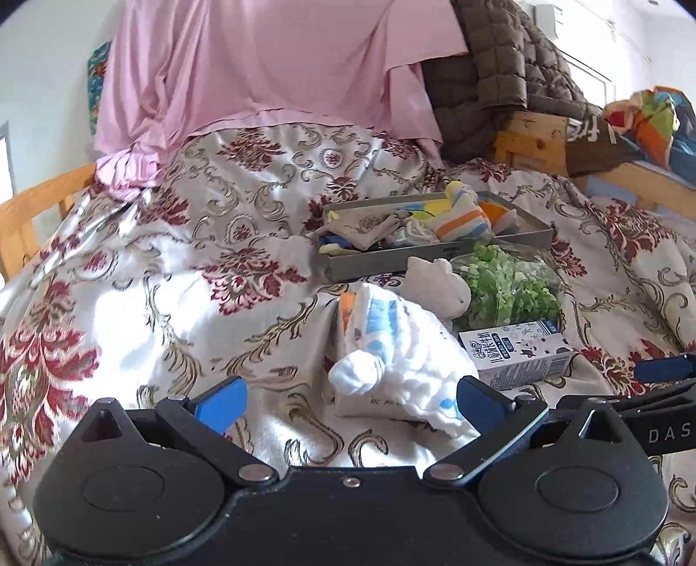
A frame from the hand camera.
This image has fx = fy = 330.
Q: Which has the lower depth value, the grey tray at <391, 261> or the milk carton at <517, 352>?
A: The milk carton.
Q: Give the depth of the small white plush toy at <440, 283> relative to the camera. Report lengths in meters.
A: Approx. 0.341 meters.
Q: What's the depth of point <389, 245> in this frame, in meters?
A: Approx. 0.442 meters.
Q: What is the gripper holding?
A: The gripper doesn't appear to be holding anything; its jaws are open.
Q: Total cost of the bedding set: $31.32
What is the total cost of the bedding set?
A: $31.32
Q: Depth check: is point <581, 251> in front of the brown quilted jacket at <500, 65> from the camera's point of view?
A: Yes.
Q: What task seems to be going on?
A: It looks like a robot is sorting or picking up items laid out on a patterned fabric.
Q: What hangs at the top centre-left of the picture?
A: It is a large piece of pink fabric draped over the back.
